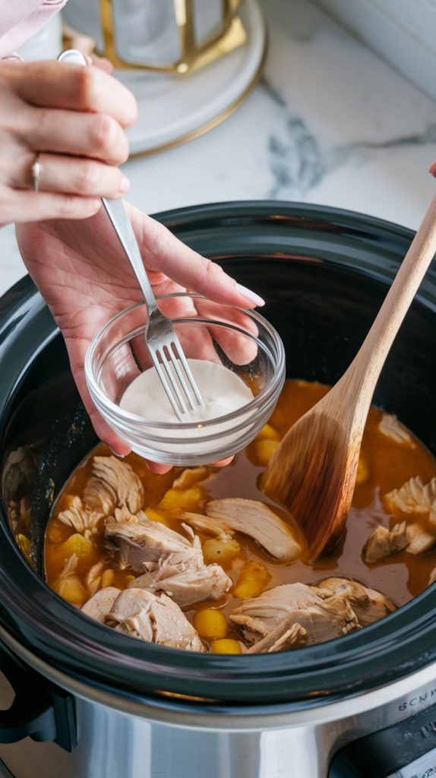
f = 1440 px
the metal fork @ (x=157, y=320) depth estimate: 0.686 meters
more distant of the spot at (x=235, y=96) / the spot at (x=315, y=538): the spot at (x=235, y=96)
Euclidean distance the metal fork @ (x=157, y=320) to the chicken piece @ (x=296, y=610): 0.152 meters
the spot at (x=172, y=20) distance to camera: 0.918 meters
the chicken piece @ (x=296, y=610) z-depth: 0.662 meters
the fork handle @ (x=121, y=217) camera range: 0.621 meters
